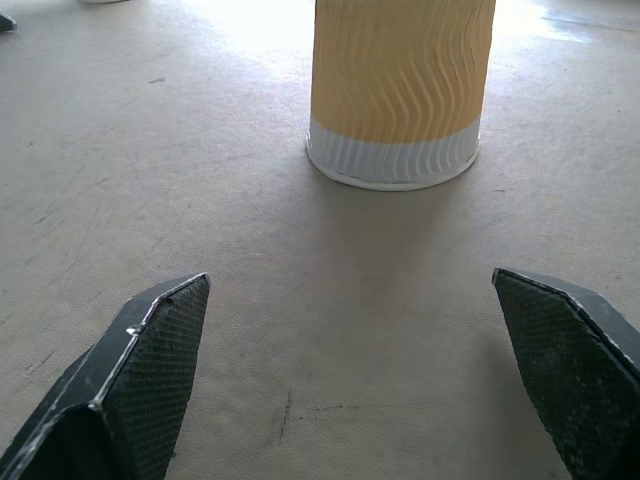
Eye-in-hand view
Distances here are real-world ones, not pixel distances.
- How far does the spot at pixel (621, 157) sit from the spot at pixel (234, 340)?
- 15.7 centimetres.
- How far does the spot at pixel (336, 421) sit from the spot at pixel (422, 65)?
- 10.3 centimetres.
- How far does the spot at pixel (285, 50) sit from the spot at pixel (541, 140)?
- 15.4 centimetres.
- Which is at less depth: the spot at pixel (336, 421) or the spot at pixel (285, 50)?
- The spot at pixel (336, 421).
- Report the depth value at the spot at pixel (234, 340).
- 10.3 centimetres.
